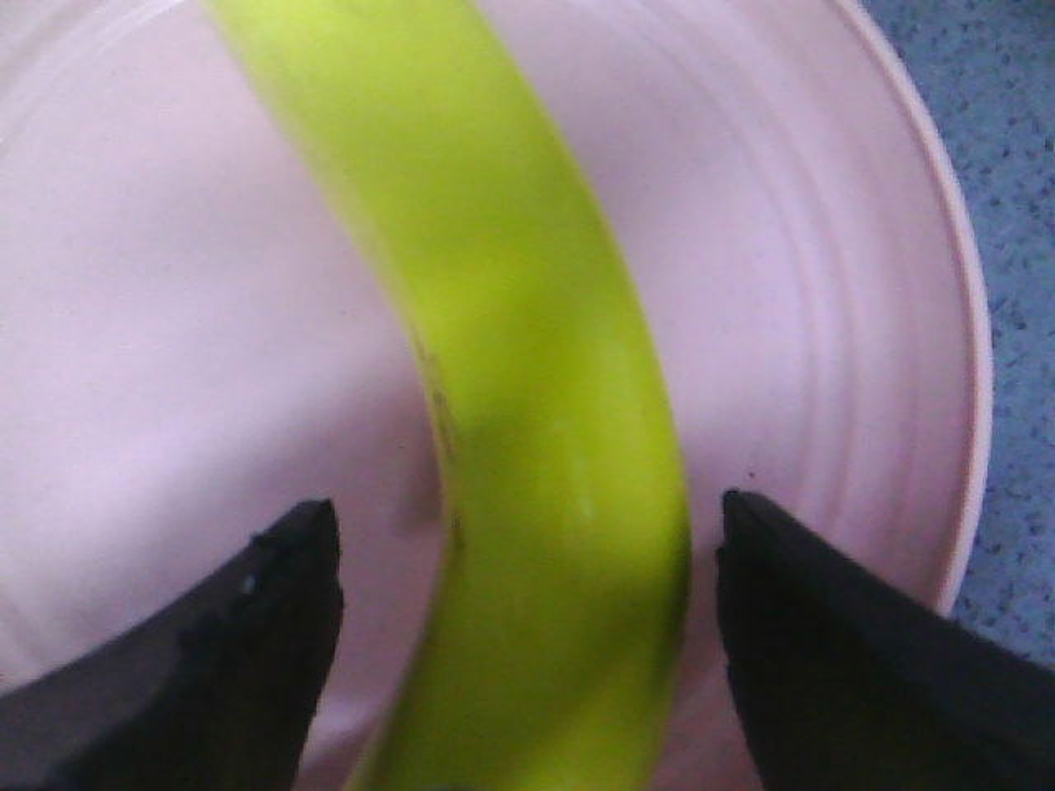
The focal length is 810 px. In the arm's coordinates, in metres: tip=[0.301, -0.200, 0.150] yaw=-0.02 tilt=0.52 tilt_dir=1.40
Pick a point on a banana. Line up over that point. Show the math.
Banana: pixel (536, 684)
Going straight down, the gripper lands at: (524, 592)
Gap right in the picture ≈ 0.002 m
Gap up in the picture ≈ -0.012 m
Picture right, in the arm's axes = (cos(yaw), sin(yaw)) = (cos(-0.02), sin(-0.02)) = (1.000, -0.020)
Picture up, in the arm's axes = (-sin(yaw), cos(yaw)) = (0.020, 1.000)
Move = gap right * picture right + gap up * picture up = 0.002 * (1.000, -0.020) + (-0.012) * (0.020, 1.000) = (0.002, -0.012) m
Target = tip + move = (0.301, -0.200) + (0.002, -0.012) = (0.303, -0.212) m
Length of the move = sqrt(0.002^2 + (-0.012)^2) = 0.012 m
Lined up before moving (within 0.02 m)? 0.012 < 0.02, so yes
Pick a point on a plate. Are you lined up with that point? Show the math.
Plate: pixel (206, 363)
Going straight down, the gripper lands at: (524, 592)
Gap right in the picture ≈ -0.054 m
Gap up in the picture ≈ 0.036 m
Picture right, in the arm's axes = (cos(yaw), sin(yaw)) = (cos(-0.02), sin(-0.02)) = (1.000, -0.020)
Picture up, in the arm's axes = (-sin(yaw), cos(yaw)) = (0.020, 1.000)
Move = gap right * picture right + gap up * picture up = -0.054 * (1.000, -0.020) + 0.036 * (0.020, 1.000) = (-0.053, 0.037) m
Target = tip + move = (0.301, -0.200) + (-0.053, 0.037) = (0.248, -0.163) m
Length of the move = sqrt((-0.053)^2 + 0.037^2) = 0.065 m
Lined up (within 0.02 m)? 0.065 >= 0.02, so no
